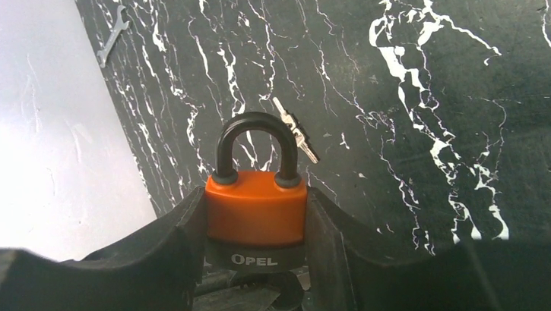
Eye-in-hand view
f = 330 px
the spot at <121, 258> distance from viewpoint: 2.7 in
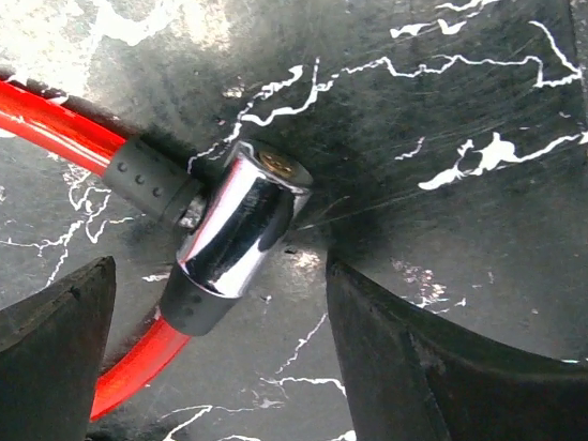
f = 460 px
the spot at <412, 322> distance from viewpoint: 3.8 in
